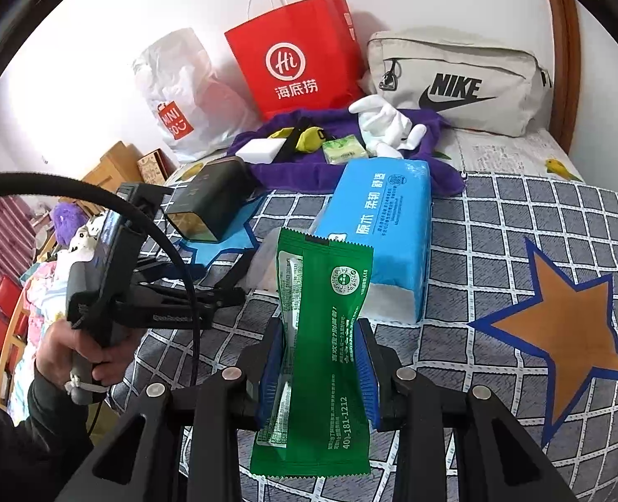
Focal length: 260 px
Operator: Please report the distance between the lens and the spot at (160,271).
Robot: 246 millimetres
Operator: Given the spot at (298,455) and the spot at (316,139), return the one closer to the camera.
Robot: The spot at (298,455)
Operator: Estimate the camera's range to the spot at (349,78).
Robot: 391 millimetres
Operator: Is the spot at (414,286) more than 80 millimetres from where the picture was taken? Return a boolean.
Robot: True
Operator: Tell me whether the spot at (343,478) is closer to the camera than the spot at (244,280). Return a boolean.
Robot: True
